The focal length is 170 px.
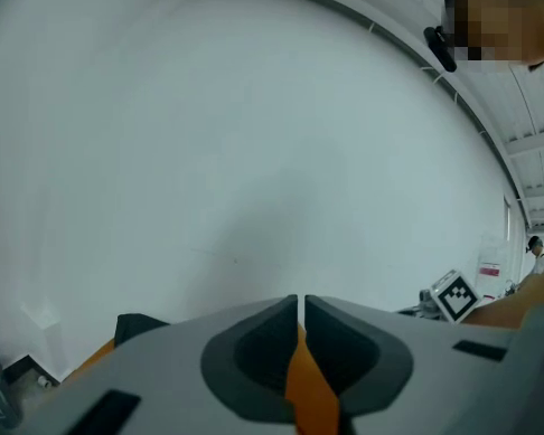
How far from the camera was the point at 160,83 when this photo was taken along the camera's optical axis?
53.5cm

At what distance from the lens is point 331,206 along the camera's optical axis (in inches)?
24.55

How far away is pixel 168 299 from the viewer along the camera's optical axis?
0.52m

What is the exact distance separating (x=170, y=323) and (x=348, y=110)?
115.7 cm

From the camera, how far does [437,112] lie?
795 millimetres

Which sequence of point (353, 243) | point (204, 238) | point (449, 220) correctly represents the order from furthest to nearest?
point (449, 220)
point (353, 243)
point (204, 238)

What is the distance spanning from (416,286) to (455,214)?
2.053 ft

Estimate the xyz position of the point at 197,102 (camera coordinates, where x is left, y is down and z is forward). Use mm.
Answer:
(300, -439, 561)

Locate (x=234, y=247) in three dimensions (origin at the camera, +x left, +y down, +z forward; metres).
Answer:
(0.127, 0.101, 0.566)

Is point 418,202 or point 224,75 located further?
point 418,202

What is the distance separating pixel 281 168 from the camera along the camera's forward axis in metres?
0.60

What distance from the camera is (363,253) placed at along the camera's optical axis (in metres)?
0.63

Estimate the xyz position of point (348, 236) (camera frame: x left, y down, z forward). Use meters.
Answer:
(-0.304, 0.078, 0.627)

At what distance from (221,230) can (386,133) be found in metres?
0.91

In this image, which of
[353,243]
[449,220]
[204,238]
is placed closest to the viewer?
[204,238]

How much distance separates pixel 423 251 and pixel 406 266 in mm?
162

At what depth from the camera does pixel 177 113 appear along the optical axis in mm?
548

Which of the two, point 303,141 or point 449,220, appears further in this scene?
point 449,220

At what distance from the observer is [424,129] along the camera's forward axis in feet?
2.46

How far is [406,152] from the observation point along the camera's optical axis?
2.315ft

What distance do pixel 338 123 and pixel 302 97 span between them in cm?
19.6

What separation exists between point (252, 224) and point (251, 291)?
0.765 feet
